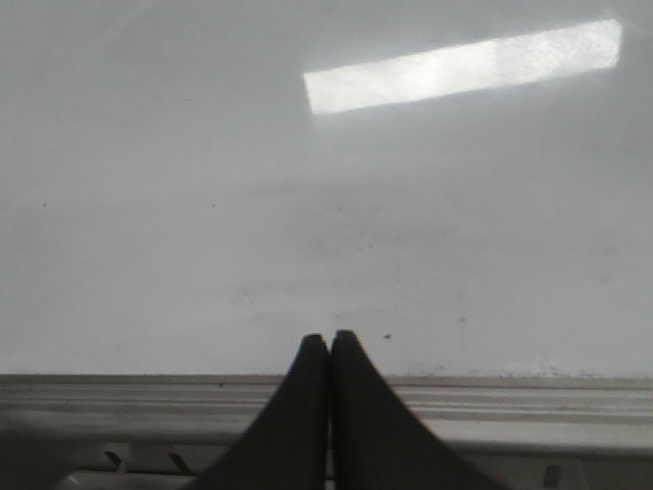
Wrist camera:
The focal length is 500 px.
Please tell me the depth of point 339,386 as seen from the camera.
8.8 cm
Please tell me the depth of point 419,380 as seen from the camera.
16.5 cm
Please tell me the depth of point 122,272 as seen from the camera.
18.3 cm
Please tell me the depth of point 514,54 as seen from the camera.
16.9 cm
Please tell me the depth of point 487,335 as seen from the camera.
16.1 cm
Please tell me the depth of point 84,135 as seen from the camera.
19.0 cm
